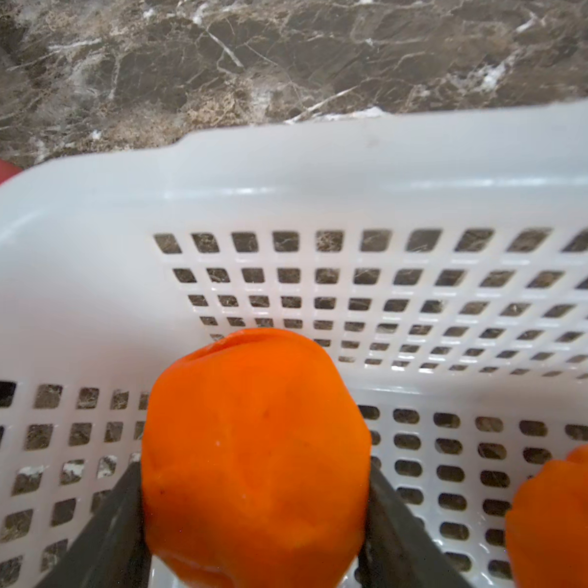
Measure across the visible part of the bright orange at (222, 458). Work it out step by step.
Physical span ≈ 5.5 cm
Edge pixels: (142, 458), (369, 458)
Span in pixels = 369 - 142 = 227 px
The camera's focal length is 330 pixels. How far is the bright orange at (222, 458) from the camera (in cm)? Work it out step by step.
Depth = focal length · physical span / span in pixels = 330 · 5.5 / 227 = 8.0 cm
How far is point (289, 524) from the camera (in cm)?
6.8
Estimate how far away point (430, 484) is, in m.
0.131
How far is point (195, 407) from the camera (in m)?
0.081
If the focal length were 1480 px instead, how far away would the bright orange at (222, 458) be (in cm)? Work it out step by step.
Depth = focal length · physical span / span in pixels = 1480 · 5.5 / 227 = 35.9 cm
